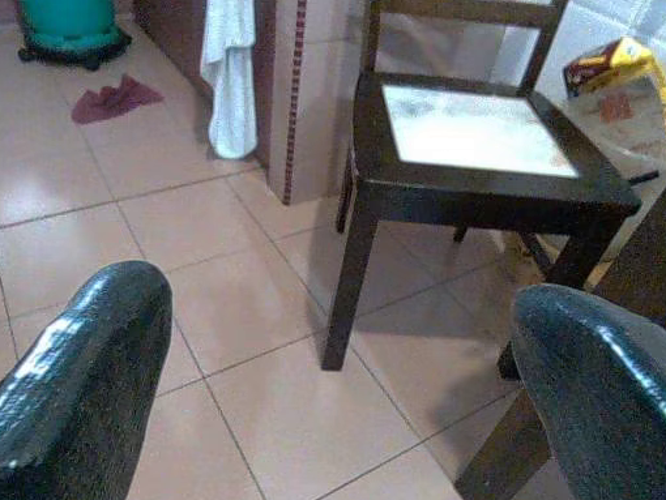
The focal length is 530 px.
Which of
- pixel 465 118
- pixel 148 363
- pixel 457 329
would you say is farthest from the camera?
pixel 457 329

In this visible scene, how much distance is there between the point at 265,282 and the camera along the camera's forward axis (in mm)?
1090

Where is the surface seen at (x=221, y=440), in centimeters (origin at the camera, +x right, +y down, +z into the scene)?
(-17.9, 30.6, 84.0)

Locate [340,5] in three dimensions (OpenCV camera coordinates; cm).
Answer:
(1.2, -46.0, 101.8)

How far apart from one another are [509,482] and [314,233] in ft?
2.200

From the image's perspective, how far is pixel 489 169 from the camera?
0.763 meters

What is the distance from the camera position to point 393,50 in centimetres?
110.8

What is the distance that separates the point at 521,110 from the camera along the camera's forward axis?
896 mm

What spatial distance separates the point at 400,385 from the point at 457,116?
0.471 meters

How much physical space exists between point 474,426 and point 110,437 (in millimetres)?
932

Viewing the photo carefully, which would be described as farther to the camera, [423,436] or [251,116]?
[251,116]

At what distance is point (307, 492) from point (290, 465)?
1.95 inches

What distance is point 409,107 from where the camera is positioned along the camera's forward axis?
87.1 centimetres

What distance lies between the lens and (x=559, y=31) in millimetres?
1185

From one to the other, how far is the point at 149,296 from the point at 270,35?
1.118m

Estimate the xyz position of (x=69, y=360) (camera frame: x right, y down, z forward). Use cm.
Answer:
(-3.3, 1.4, 6.5)

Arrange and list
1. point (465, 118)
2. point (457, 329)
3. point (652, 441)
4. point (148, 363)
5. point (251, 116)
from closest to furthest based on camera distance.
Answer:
point (652, 441), point (148, 363), point (465, 118), point (457, 329), point (251, 116)

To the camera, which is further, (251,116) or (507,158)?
(251,116)

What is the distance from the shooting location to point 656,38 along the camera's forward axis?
1037 mm

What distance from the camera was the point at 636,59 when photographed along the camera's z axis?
2.953 feet

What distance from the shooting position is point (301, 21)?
39.53 inches

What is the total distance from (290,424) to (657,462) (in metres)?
0.857

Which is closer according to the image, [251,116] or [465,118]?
[465,118]
